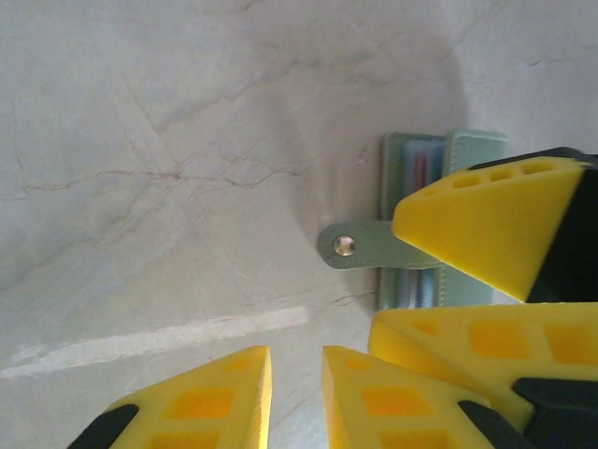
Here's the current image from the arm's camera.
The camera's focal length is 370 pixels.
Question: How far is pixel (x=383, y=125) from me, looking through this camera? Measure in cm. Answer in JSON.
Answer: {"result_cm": 18.3}

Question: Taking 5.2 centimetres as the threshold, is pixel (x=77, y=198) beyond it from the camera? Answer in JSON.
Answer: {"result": true}

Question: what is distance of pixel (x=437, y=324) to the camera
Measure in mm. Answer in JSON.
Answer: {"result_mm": 81}

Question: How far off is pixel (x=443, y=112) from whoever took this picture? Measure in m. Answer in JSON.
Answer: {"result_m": 0.203}

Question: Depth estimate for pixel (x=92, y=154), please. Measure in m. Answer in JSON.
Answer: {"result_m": 0.121}

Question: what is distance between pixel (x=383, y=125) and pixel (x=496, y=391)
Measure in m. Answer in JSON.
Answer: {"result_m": 0.144}

